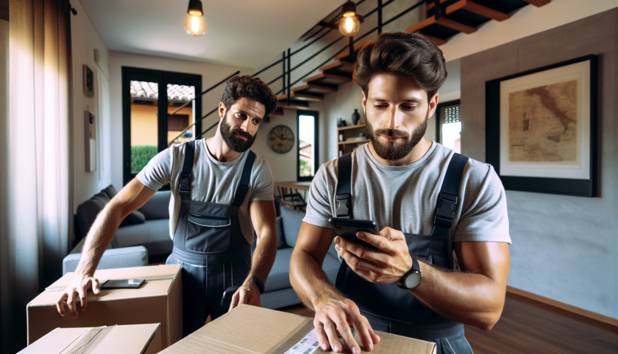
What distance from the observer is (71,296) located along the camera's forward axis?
1.05m

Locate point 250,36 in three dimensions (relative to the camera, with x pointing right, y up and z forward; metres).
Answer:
(-0.94, 2.26, 5.29)

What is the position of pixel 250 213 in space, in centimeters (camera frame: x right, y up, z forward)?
(-29, -18, 166)

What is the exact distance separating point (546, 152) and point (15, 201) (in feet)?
13.5

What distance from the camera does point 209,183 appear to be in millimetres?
1613

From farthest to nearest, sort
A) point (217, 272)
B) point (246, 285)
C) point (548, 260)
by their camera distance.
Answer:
point (548, 260), point (217, 272), point (246, 285)

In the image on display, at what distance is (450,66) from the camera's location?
13.0ft

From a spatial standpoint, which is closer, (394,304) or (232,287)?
(394,304)

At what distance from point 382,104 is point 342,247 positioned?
0.52 metres

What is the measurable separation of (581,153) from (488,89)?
1067 millimetres

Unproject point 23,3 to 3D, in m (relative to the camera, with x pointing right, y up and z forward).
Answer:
(-1.76, 1.07, 2.03)

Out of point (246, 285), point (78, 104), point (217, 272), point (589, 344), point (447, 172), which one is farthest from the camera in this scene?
point (78, 104)

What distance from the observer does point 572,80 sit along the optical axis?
2801 millimetres

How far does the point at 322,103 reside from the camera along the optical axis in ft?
26.5

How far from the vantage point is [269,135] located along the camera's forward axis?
24.6 ft

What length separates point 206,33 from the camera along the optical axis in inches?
203

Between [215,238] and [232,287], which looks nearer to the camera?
[232,287]

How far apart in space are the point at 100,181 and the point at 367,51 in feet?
17.5

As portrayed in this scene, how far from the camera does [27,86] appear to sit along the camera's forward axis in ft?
6.90

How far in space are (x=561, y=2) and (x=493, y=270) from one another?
10.2ft

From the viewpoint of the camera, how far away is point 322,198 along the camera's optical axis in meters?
1.14

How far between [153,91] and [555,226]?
6680mm

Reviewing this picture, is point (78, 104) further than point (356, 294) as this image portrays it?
Yes
